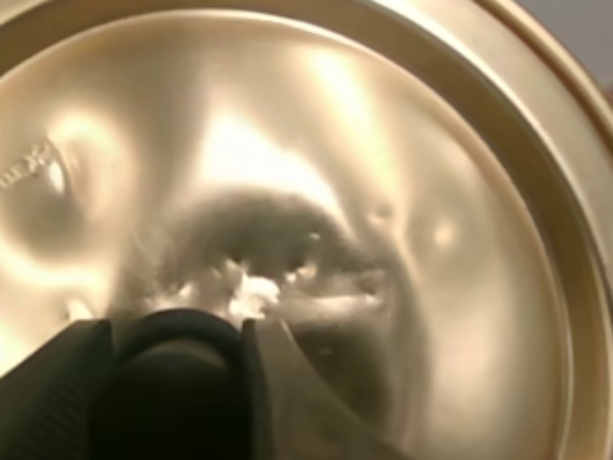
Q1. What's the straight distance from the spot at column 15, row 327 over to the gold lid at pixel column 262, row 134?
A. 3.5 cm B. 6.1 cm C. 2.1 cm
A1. B

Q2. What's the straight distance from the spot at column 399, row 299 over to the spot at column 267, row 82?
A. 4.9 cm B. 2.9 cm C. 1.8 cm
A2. A

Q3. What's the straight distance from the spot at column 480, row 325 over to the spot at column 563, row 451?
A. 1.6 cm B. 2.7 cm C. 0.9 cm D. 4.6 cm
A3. B

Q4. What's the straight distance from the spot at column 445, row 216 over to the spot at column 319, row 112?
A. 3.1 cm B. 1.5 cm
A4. A

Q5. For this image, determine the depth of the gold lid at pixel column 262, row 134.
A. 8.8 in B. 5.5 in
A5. B

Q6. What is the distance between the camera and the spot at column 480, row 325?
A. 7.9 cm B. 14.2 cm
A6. B

